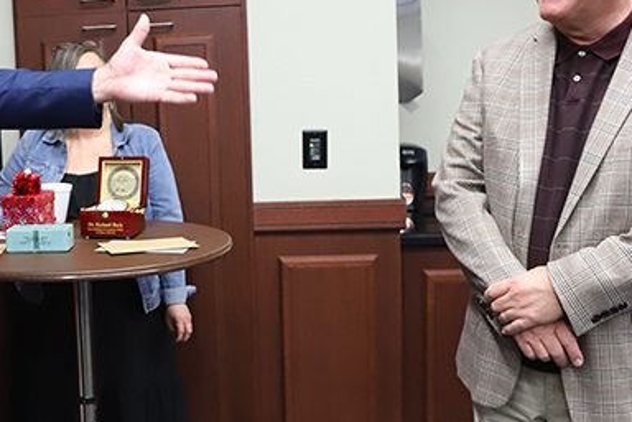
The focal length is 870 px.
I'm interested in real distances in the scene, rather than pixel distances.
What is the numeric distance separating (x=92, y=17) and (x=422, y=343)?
152 centimetres

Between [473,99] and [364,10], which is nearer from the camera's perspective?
[473,99]

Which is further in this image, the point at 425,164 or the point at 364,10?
the point at 425,164

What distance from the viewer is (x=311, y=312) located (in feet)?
9.27

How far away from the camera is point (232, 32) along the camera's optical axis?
269cm

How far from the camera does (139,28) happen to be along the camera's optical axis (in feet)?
4.82

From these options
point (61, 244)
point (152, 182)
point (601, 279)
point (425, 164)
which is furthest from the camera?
point (425, 164)

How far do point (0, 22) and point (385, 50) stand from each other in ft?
4.07

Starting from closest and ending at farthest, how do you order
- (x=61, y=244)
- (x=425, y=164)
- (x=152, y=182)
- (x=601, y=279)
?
1. (x=601, y=279)
2. (x=61, y=244)
3. (x=152, y=182)
4. (x=425, y=164)

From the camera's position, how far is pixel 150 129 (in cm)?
252

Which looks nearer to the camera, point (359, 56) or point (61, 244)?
point (61, 244)

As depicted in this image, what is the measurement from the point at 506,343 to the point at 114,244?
866 millimetres

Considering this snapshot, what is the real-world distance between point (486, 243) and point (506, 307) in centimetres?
13

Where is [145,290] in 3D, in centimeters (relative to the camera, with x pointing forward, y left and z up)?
(244, 48, -23)

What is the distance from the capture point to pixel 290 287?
2809mm

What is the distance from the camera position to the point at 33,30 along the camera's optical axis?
2679 millimetres

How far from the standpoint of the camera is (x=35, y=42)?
2685 millimetres

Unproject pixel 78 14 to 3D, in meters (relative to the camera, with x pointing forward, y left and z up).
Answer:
(2.68, 0.75, 0.63)

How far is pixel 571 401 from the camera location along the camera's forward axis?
5.61 ft

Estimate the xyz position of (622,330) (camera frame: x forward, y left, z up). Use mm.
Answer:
(1687, -546, -214)

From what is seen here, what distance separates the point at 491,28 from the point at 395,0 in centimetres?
60

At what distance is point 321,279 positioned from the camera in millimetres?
2813

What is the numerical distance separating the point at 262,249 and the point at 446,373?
755 mm
